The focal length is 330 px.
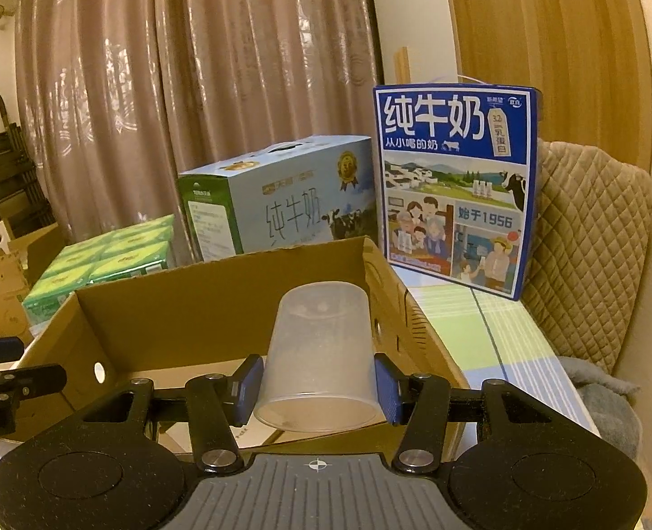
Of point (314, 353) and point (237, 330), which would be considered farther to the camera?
point (237, 330)

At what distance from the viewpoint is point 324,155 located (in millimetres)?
437

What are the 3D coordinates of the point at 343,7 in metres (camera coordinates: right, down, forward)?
(0.077, -1.021, 1.045)

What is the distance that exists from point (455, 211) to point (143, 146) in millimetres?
1397

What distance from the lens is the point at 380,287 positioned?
0.938 feet

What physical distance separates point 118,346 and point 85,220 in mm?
1537

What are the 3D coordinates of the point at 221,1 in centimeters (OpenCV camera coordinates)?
(-42.8, -111.6, 104.2)

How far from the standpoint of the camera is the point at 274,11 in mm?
1045

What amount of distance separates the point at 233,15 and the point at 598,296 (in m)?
1.529

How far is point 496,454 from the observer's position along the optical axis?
0.173ft

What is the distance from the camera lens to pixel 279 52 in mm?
1131

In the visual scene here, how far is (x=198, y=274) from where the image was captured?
1.045 ft

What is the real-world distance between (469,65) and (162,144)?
1295 millimetres

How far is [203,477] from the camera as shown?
51mm

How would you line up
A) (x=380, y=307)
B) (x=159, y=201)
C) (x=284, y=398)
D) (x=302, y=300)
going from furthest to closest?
(x=159, y=201), (x=380, y=307), (x=302, y=300), (x=284, y=398)

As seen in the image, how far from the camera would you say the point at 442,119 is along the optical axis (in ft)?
1.255
